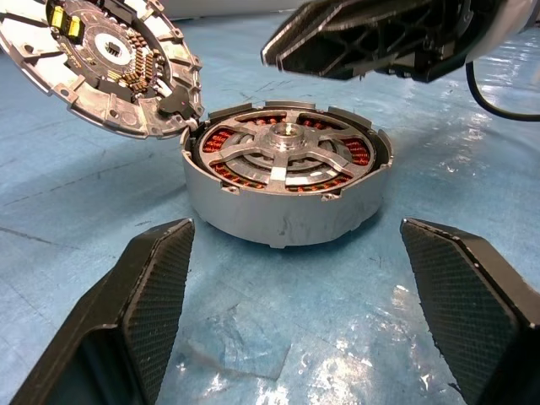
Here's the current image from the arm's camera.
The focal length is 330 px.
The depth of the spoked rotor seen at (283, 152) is 14.3cm.
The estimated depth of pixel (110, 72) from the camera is 13.8cm.
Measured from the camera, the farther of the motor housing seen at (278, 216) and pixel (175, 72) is pixel (175, 72).
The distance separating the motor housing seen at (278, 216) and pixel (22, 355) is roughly 8.7cm.
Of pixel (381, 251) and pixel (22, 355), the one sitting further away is pixel (381, 251).
